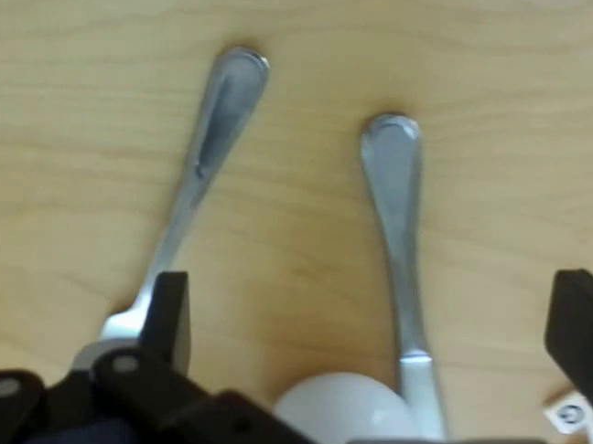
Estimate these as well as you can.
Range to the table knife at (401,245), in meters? Maybe 0.314 m.
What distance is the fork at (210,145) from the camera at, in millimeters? The depth is 298 mm.
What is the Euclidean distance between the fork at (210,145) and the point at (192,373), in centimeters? My estimate is 12.3 cm.
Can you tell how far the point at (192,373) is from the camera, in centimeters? Approximately 34.5 cm.
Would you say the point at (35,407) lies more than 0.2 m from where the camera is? no
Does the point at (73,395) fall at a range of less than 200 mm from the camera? yes
